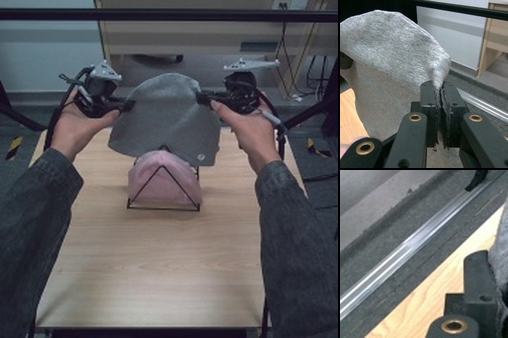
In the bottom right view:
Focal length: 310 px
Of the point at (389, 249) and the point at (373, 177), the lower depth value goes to the point at (389, 249).
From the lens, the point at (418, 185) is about 5.1 ft away.
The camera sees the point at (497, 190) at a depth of 4.6 ft.
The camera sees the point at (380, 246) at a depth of 4.5 ft.
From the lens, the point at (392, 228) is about 4.6 ft away.
